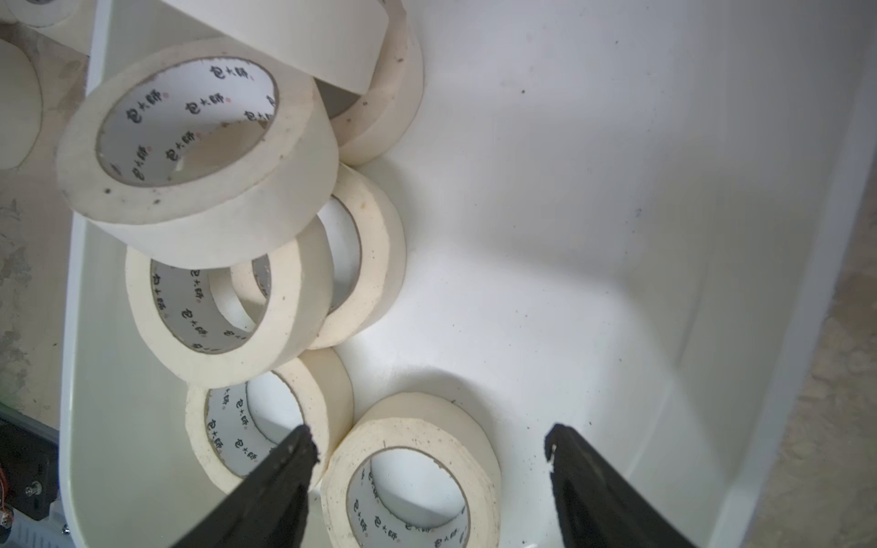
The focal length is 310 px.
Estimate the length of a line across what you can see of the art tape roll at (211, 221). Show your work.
True span ≈ 12.2 cm
Edges: (92, 92), (316, 213)
Span in pixels = √((316 - 92)² + (213 - 92)²) = 255 px
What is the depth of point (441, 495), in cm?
22.7
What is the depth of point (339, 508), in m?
0.203
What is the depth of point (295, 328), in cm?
17.0
